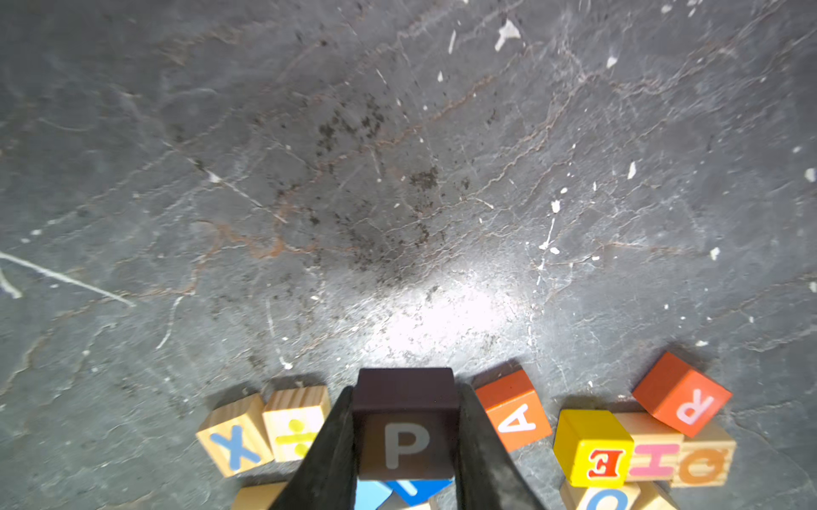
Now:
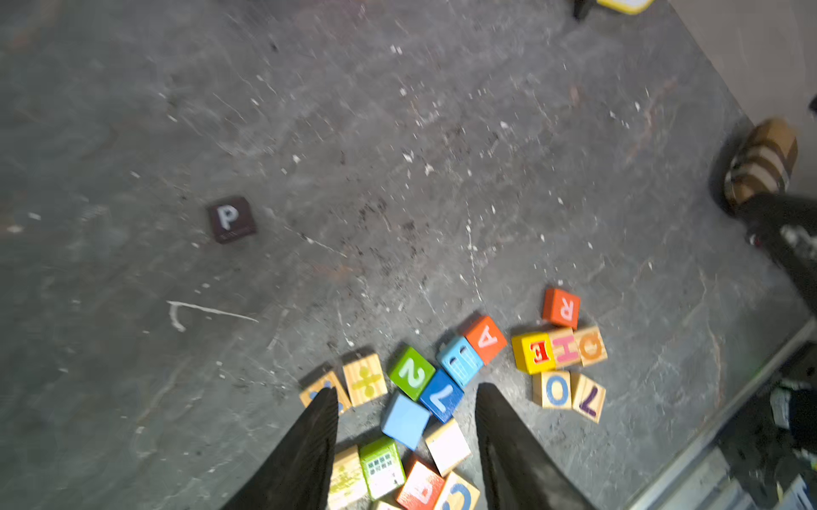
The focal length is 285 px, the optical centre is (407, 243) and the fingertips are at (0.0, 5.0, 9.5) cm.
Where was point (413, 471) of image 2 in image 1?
out of view
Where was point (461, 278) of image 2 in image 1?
[506, 301]
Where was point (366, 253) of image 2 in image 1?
[325, 222]
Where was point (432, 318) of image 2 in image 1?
[431, 356]
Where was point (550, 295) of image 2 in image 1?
[671, 369]
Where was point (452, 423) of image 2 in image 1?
[421, 506]
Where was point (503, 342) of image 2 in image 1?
[544, 429]
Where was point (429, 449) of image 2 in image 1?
out of view
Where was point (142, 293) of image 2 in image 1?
out of view
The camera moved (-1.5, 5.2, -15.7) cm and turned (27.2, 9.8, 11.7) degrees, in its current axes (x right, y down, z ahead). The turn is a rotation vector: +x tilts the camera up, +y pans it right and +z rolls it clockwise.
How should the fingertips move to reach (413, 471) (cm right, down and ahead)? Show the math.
Match in image 1: out of view, so can't triangulate
Estimated depth: about 22.4 cm
Right of the camera: about 0.4 cm
Down from the camera: about 16.8 cm
From the fingertips = (right, down, depth) - fingertips = (0.4, 16.8, 22.4) - (0.0, 5.0, 9.5) = (0.4, 11.8, 12.9) cm
Between the fingers? no
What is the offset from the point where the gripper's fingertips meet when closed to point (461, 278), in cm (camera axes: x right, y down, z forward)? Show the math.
Match in image 1: (506, 301)
Lens distortion: small
With the camera's turn undone = (506, 301) rotated by (-27.2, -9.8, -11.7) degrees = (496, 439)
Disparity in y = 439 - 278 = 161 px
Pixels from centre = 439 - 243 = 196 px
Depth = (focal length * move down - pixels from centre * move ahead) / disparity = (285 * 5.2 - 196 * (-15.7)) / 161 = (1482 - (-3077.2)) / 161 = 4559.2 / 161 = 28.3 cm
Right of the camera: about 5.4 cm
Down from the camera: about 3.2 cm
From the fingertips = (right, down, depth) - fingertips = (5.4, 3.2, 28.3) - (0.0, 5.0, 9.5) = (5.4, -1.8, 18.8) cm
Between the fingers? no
